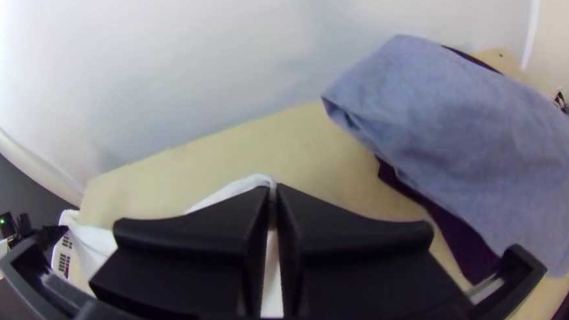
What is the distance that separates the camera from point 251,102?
0.43 meters

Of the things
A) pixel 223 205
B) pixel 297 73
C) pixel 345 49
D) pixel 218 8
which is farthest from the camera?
pixel 297 73

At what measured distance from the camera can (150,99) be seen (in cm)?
40.4

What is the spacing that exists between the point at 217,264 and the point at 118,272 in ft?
0.07

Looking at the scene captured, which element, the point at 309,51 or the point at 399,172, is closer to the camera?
the point at 399,172

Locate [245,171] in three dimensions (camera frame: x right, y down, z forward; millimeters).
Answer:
(-54, 17, 308)

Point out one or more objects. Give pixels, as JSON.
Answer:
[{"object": "shirt", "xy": [95, 243]}]

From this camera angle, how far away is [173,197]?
0.35m

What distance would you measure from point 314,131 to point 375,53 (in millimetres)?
127

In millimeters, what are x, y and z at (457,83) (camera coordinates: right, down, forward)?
(156, -61, 146)

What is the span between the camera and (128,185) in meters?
0.43

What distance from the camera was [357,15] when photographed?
0.907 feet

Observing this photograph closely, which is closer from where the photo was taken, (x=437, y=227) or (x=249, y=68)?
(x=437, y=227)

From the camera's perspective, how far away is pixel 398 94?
0.17m

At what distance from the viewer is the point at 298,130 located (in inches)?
11.93

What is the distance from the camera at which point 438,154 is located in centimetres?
14.2

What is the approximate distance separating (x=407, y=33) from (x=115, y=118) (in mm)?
669

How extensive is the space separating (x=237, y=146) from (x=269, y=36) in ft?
0.59
